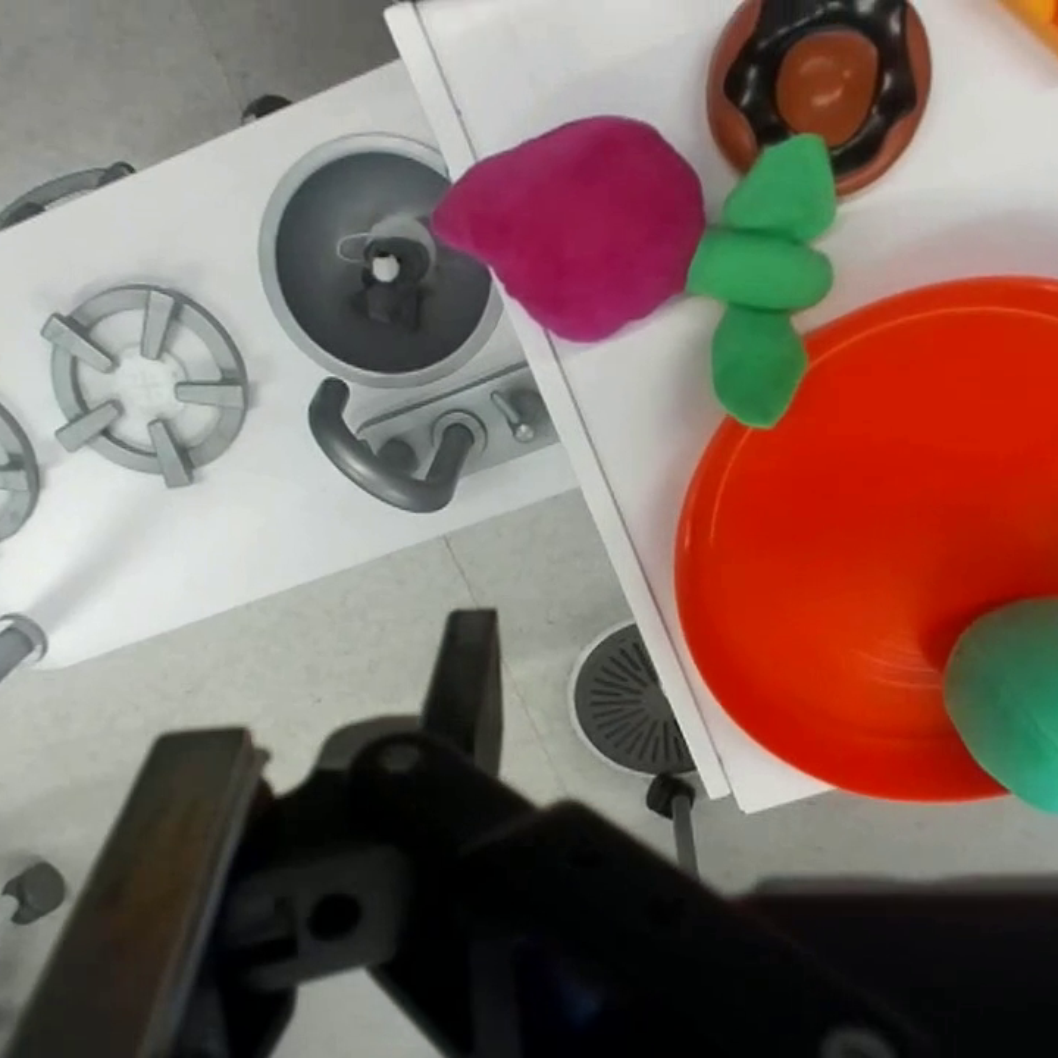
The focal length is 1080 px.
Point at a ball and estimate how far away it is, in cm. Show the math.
Pixel: (1017, 706)
Opposite edges: (1010, 604), (1048, 811)
Size in the image = √((1048 - 1010)² + (811 - 604)²) = 210 px
Actual size ≈ 6.4 cm
Depth = focal length × actual size / size in the image = 1080 × 6.4 / 210 = 32.9 cm
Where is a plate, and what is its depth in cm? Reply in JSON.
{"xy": [914, 500], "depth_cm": 35.0}
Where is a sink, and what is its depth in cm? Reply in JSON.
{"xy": [382, 266], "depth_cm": 73.1}
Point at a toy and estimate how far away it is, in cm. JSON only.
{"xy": [584, 227], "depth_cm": 28.3}
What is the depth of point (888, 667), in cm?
37.4
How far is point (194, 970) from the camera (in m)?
0.09
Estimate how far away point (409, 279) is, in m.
0.75
